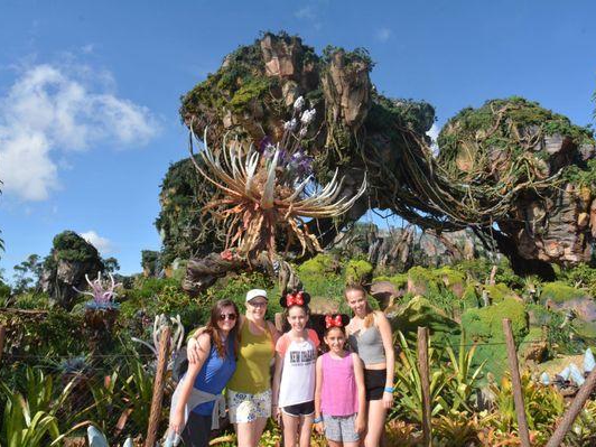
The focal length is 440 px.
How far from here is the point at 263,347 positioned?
294 centimetres

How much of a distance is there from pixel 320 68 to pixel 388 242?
32.9ft

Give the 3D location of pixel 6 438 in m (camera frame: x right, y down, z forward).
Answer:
(-2.26, 1.67, 3.51)

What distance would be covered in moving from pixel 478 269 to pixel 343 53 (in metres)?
9.59

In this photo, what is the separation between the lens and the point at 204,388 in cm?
270

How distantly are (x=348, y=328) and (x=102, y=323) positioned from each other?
11.4 ft

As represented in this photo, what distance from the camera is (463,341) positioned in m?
6.39

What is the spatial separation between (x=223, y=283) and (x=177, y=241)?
6644 millimetres

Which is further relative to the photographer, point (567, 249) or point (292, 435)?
point (567, 249)

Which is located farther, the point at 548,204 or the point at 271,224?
the point at 548,204

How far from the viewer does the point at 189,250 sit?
53.1ft

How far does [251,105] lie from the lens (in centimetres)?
1334

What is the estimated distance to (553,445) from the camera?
9.26 ft

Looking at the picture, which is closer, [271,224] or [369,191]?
[271,224]

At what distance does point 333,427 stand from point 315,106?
39.4ft

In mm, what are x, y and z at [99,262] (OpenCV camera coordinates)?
(-10296, 2029, 23291)

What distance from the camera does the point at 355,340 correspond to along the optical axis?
127 inches

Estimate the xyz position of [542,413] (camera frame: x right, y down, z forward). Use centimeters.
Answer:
(252, 196, 447)

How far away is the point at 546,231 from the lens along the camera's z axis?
15.8 meters

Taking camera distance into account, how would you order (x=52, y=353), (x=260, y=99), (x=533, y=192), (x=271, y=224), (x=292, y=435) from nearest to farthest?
(x=292, y=435)
(x=52, y=353)
(x=271, y=224)
(x=260, y=99)
(x=533, y=192)

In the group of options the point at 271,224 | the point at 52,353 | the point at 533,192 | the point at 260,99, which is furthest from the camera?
the point at 533,192

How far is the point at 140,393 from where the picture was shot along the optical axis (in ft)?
15.4

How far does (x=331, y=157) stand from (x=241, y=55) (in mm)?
4601
